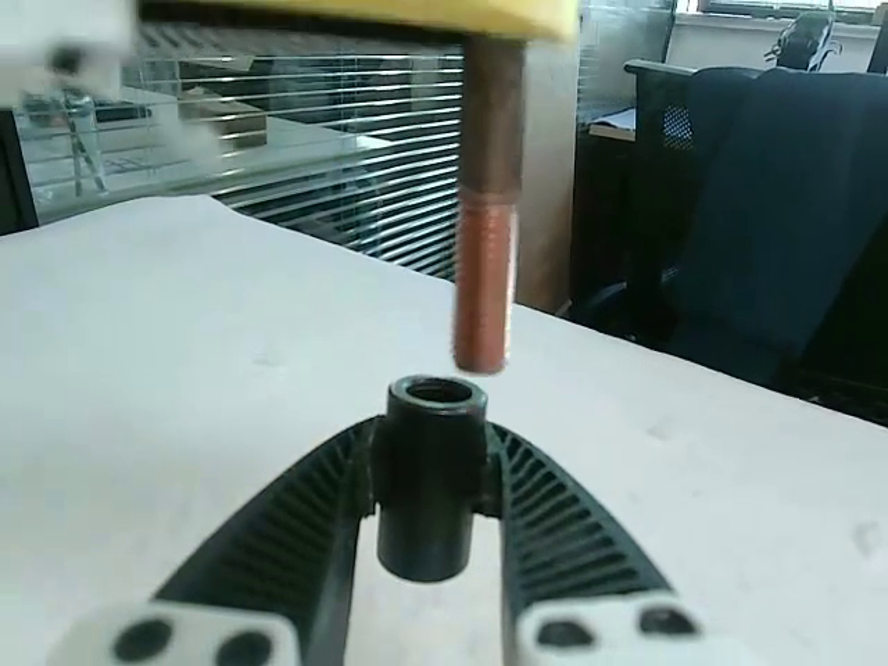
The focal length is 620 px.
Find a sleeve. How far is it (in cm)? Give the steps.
Location: (430, 487)
Edge pixels: (430, 376), (430, 582)
Span in the image = 582 - 376 = 206 px
Actual span ≈ 4.3 cm
Depth = focal length * actual span / span in the image = 620 * 4.3 / 206 = 12.9 cm
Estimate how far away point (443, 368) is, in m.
0.426
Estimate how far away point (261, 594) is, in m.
0.083
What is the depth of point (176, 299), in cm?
49.4
